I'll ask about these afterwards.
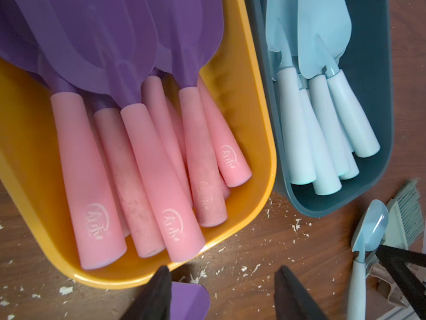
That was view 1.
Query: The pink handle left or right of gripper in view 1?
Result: left
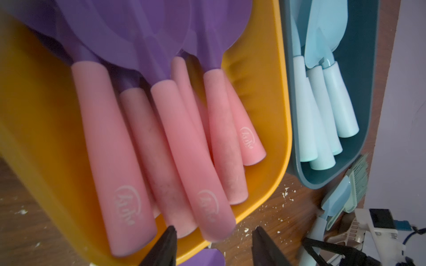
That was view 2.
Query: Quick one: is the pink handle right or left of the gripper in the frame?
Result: left
